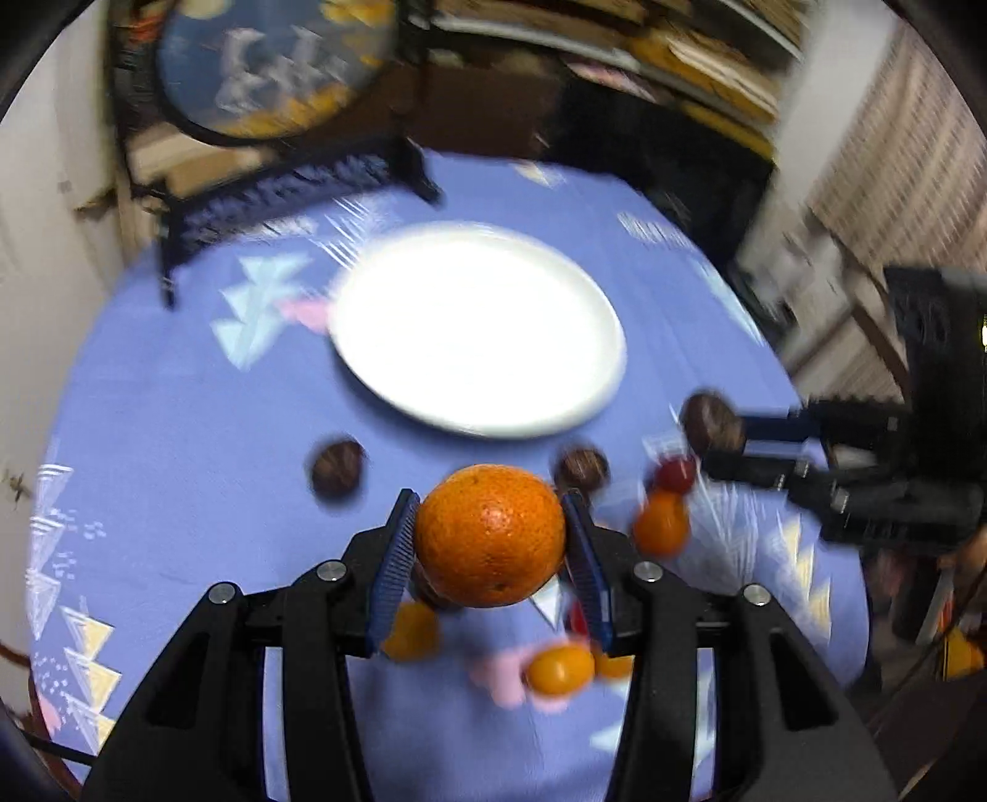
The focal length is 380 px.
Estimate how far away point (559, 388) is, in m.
0.313
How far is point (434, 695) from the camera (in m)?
0.175
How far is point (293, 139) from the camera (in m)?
0.326
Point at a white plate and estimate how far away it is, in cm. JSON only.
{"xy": [478, 329], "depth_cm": 33.7}
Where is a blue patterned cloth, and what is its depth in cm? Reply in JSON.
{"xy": [173, 483], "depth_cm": 21.0}
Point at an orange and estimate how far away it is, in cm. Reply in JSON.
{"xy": [491, 527], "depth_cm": 9.3}
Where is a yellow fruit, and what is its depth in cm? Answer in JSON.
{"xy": [560, 669], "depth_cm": 17.0}
